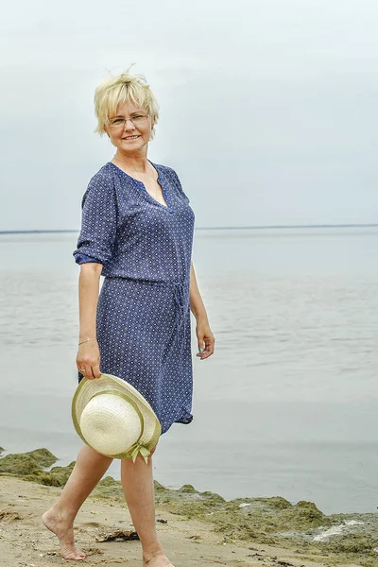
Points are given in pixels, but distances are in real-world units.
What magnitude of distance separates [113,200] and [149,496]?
109cm

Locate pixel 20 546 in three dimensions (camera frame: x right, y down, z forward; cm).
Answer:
(-67, 105, 375)

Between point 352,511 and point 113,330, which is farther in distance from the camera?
point 352,511

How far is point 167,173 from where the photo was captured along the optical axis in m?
3.77

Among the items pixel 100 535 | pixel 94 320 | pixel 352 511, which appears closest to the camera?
pixel 94 320

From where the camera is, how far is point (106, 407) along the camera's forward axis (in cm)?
328

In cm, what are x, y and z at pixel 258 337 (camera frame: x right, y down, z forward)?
(97, 76, 1312)

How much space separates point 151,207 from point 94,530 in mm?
1565

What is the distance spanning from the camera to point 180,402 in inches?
141

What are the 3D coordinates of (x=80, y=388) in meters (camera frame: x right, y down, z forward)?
(-0.39, 0.38, 3.38)

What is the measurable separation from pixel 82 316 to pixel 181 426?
14.6ft

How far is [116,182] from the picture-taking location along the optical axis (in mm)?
3438

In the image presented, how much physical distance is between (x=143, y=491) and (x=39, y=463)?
3152 millimetres

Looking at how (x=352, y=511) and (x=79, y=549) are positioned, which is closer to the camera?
(x=79, y=549)

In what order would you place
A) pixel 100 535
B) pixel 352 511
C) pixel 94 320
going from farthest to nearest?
1. pixel 352 511
2. pixel 100 535
3. pixel 94 320

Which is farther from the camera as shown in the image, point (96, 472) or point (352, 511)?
point (352, 511)

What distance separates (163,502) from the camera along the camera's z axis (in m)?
5.37

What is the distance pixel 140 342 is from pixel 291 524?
6.85 ft

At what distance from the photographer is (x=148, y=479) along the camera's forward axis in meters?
3.44

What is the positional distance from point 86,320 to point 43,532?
47.3 inches

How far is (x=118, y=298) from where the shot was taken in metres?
3.38

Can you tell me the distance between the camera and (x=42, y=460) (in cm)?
650

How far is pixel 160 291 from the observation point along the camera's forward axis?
3.43 m
